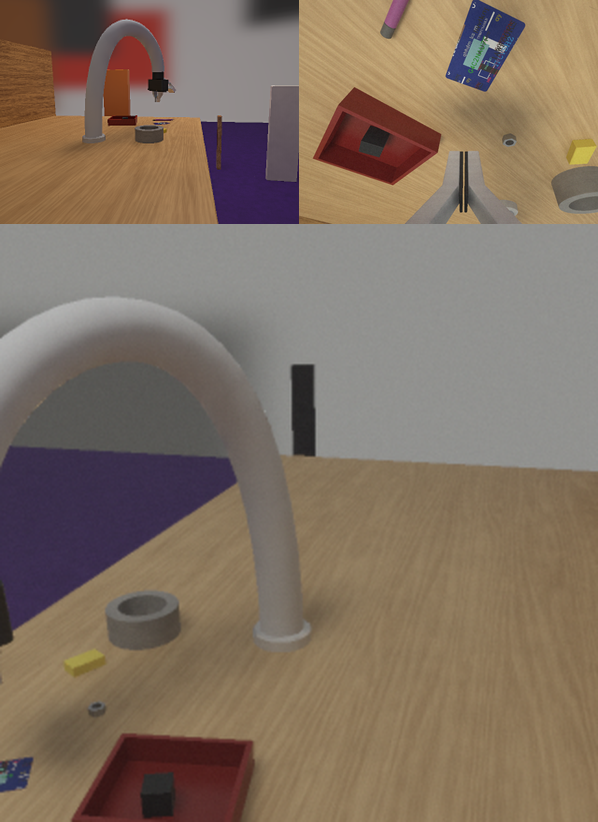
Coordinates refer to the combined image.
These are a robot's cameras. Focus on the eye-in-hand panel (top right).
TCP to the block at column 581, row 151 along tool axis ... 3.9 in
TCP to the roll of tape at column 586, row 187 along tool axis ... 3.0 in
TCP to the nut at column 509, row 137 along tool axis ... 4.4 in
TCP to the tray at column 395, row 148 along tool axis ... 4.9 in
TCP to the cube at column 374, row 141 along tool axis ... 3.9 in
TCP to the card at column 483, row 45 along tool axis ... 4.6 in
